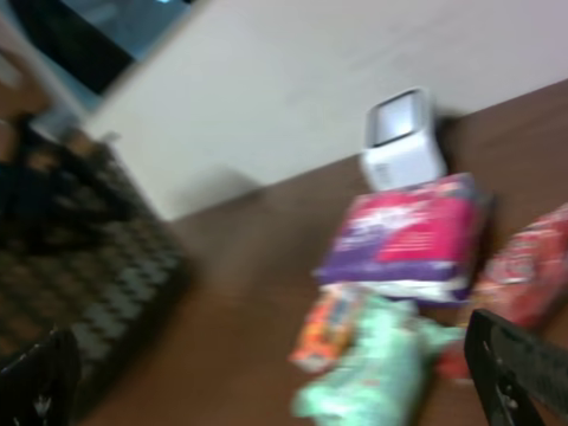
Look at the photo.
Checking: how far is the spot at (386, 53) from my camera right now? Round it.
approximately 0.56 m
Estimate the camera's range to the spot at (365, 31). Round it.
approximately 0.55 m
what is the distance from camera to the spot at (40, 23) minus the distance to the spot at (192, 273)
Round it.
approximately 0.19 m
Find the real distance, not the image one, between the spot at (198, 179) and the spot at (365, 31). Round it.
approximately 0.53 m
The spot at (40, 23) and the spot at (386, 53): distance? Round it.
approximately 0.85 m
